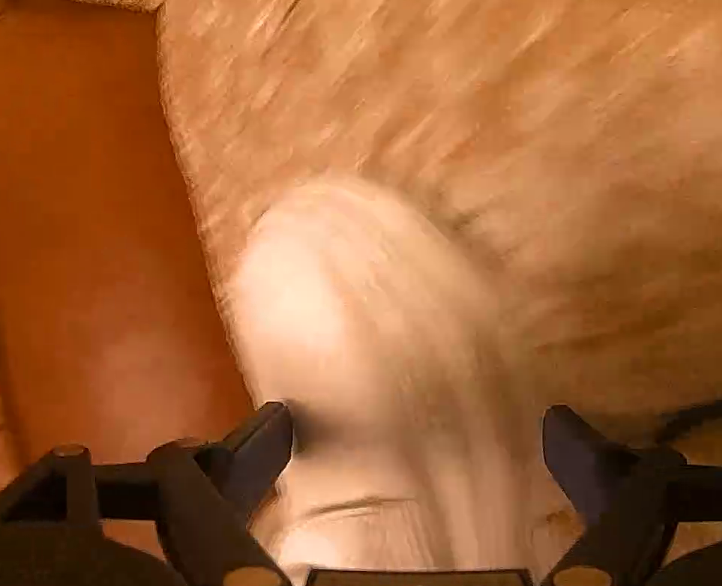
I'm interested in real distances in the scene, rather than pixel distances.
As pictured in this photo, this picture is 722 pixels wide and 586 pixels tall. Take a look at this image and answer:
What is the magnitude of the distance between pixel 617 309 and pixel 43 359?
0.52 meters

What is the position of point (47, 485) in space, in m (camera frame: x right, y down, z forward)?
(-0.054, 0.032, 0.080)

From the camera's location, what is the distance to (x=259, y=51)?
12.15 inches

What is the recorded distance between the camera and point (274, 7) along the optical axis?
0.28 m

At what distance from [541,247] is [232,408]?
0.37 meters

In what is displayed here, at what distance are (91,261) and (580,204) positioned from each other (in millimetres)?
475

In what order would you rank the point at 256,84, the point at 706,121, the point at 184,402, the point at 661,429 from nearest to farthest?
1. the point at 706,121
2. the point at 661,429
3. the point at 256,84
4. the point at 184,402

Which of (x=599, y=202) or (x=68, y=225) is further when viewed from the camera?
(x=68, y=225)

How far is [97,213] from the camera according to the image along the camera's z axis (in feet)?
1.65

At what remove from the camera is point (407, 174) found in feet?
0.67

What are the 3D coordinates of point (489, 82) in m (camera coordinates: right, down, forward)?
(0.039, -0.065, 0.161)

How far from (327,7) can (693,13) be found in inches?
6.67

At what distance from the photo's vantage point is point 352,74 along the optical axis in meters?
0.23

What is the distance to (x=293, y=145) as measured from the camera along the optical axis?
293mm

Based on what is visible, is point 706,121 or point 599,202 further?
point 599,202

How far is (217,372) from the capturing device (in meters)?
0.47

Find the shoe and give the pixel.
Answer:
(355,309)

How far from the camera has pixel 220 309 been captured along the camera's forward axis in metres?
0.48
